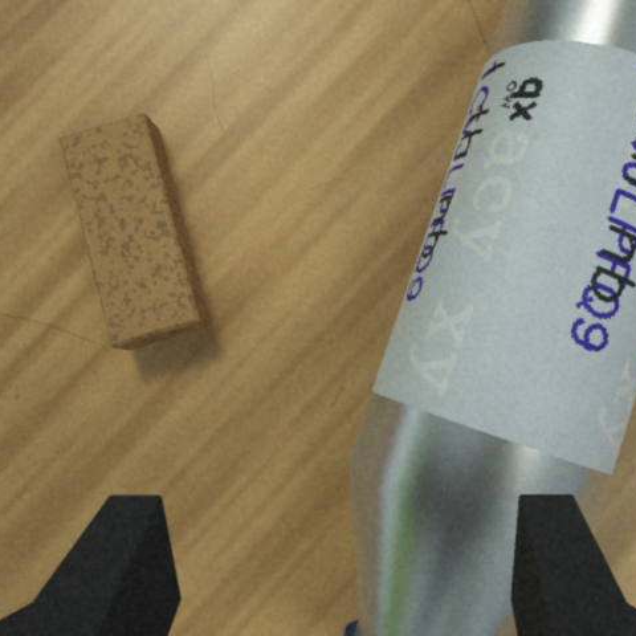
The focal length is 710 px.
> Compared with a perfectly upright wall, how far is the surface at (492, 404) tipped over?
83 degrees
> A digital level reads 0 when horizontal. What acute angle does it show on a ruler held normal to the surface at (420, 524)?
58 degrees
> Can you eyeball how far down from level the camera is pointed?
80 degrees
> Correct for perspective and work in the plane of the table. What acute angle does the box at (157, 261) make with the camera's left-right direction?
74 degrees
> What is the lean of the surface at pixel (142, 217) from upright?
90 degrees
